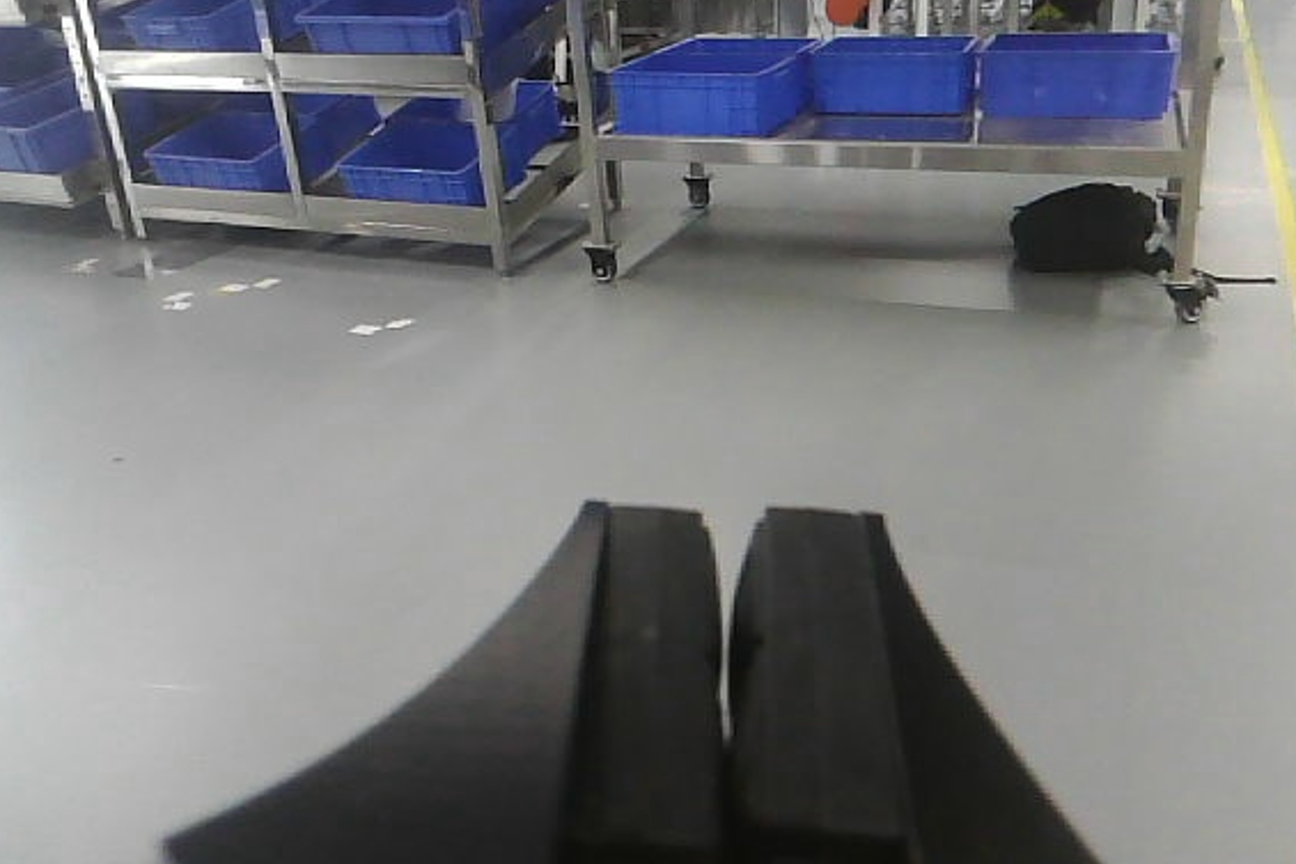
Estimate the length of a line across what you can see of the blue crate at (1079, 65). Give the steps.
Actual size ~ 20.0 cm
Opposite edges: (1079, 35), (1079, 118)
Size in pixels = 118 - 35 = 83 px
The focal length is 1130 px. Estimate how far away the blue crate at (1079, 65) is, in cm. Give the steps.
Distance = focal length * actual size / size in pixels = 1130 * 20.0 / 83 = 272.3 cm
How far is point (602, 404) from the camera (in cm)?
220.7
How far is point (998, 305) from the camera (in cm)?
259.5
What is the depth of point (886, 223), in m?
3.203
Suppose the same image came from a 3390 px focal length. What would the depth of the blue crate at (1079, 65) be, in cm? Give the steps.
Distance = focal length * actual size / size in pixels = 3390 * 20.0 / 83 = 816.9 cm
